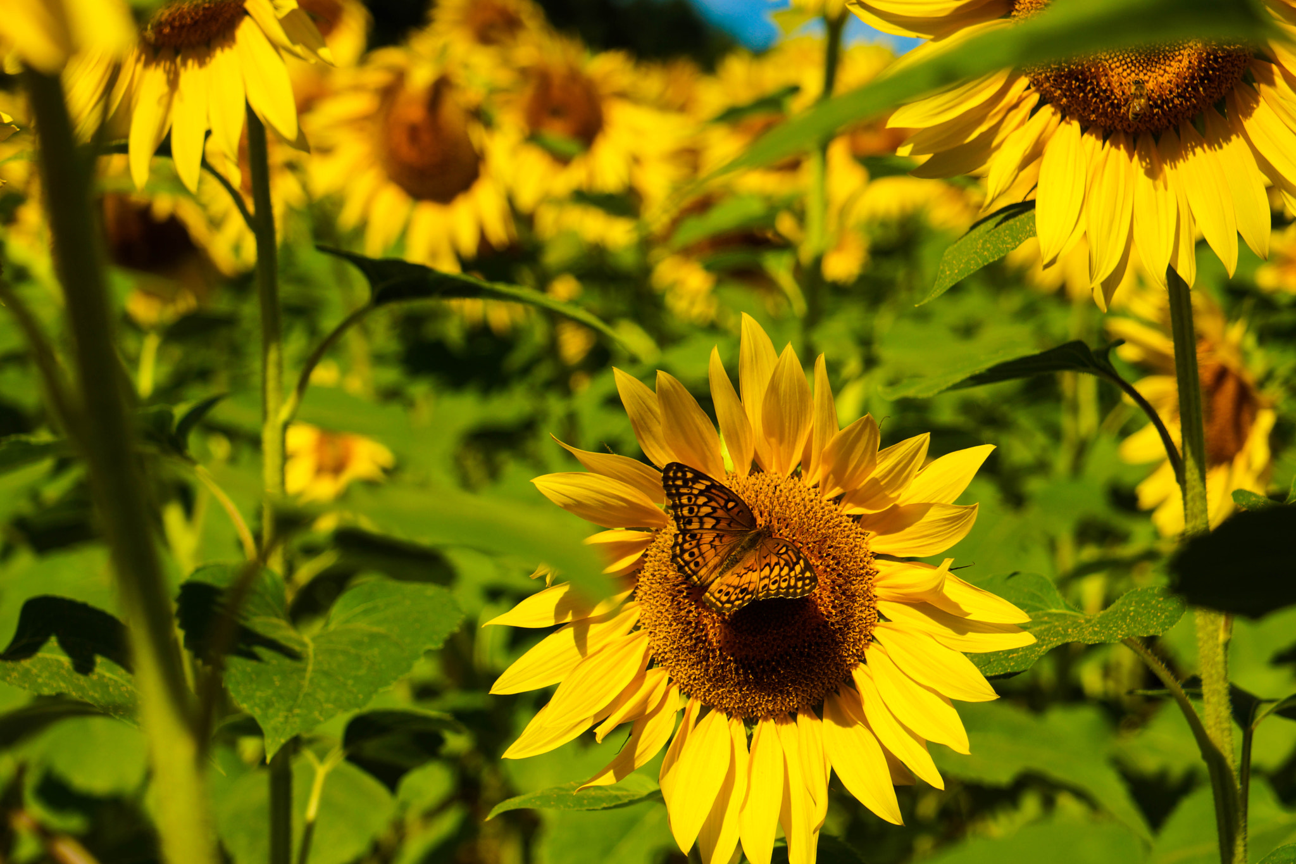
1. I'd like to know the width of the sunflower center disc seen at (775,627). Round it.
7 centimeters
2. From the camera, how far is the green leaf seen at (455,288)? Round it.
53 centimeters
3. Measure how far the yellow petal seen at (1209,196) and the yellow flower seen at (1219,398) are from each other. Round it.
30 centimeters
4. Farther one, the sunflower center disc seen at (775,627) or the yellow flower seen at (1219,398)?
the yellow flower
